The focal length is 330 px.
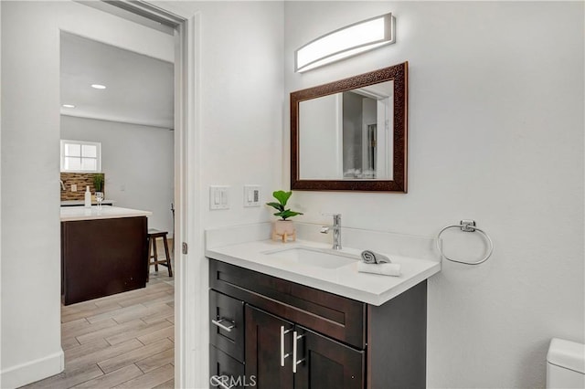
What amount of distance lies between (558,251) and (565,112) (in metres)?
0.47

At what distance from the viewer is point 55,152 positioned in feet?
6.73

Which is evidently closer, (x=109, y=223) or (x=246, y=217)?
(x=246, y=217)

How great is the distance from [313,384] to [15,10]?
8.06ft

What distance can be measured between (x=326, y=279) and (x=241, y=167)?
89cm

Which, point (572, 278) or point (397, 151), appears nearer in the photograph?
point (572, 278)

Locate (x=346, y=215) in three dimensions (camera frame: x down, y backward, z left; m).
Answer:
(0.11, -1.72, -0.28)

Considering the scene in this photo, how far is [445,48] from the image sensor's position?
1369 millimetres

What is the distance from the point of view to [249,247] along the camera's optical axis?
170 centimetres

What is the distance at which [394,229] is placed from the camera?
1.53 metres

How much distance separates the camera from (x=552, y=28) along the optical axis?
113 cm

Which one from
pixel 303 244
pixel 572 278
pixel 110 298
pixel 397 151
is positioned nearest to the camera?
pixel 572 278

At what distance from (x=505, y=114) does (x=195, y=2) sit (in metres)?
1.45

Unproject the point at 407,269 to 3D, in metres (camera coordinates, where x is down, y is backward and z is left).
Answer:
(0.29, -1.28, -0.44)

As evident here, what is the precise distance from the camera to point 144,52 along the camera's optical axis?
2773 mm

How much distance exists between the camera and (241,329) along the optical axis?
1.47 m

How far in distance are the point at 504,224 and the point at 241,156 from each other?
125cm

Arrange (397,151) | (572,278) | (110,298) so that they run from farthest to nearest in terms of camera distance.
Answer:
(110,298), (397,151), (572,278)

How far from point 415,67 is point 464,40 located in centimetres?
21

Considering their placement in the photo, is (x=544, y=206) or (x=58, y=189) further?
(x=58, y=189)

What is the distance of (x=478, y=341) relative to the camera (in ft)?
4.23

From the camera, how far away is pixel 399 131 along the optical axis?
1.48 metres

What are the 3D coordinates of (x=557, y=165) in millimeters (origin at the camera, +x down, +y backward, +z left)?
(-97, -1116, -895)
